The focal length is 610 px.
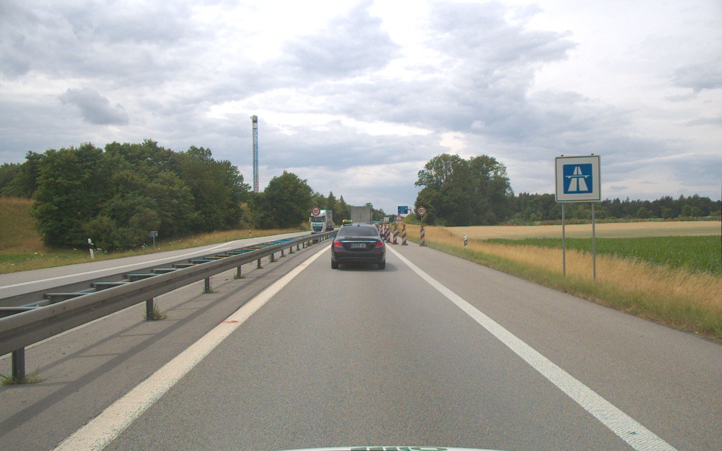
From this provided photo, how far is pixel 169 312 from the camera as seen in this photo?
35.2 ft

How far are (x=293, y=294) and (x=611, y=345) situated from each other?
22.7 feet

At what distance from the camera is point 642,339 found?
8.00 m

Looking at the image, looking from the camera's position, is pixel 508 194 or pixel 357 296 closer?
pixel 357 296

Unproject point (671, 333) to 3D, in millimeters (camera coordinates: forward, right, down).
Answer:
(8463, 4251, 1479)

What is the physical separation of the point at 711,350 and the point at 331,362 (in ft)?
15.2

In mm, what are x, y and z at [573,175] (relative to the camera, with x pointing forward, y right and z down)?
(17385, 5906, -1260)

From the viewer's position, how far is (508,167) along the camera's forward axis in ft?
58.2

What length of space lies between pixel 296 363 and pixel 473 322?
12.3 ft

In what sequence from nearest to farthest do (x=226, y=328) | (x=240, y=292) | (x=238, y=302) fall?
(x=226, y=328) → (x=238, y=302) → (x=240, y=292)

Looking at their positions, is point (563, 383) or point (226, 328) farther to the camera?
point (226, 328)

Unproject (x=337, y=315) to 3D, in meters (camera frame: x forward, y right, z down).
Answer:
(9.95, -0.49, 1.46)

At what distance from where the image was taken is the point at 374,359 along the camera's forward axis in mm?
6717

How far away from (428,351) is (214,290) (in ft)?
26.3

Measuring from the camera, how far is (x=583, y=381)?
5.85 meters

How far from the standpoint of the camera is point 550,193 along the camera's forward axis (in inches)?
691

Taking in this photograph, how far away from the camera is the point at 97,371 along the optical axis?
625 centimetres

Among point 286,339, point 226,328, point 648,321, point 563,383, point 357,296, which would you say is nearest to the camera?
point 563,383

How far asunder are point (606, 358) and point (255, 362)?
392 cm

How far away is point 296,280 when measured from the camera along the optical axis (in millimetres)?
15662

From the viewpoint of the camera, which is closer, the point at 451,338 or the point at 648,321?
the point at 451,338

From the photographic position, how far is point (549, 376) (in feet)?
20.1

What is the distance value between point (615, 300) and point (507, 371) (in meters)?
6.25
